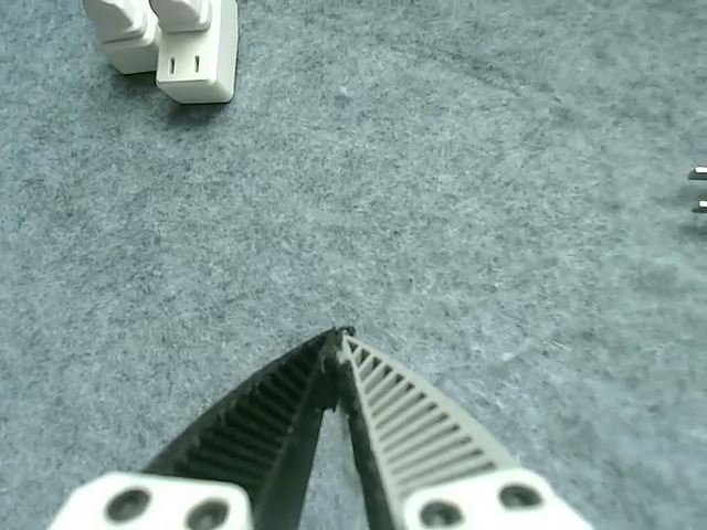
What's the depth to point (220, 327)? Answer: roughly 8 inches
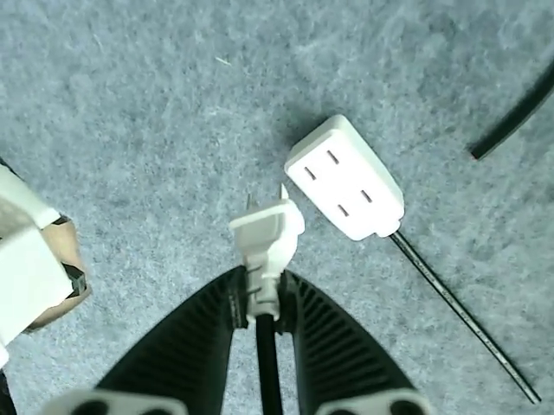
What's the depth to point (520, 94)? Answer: roughly 6 inches
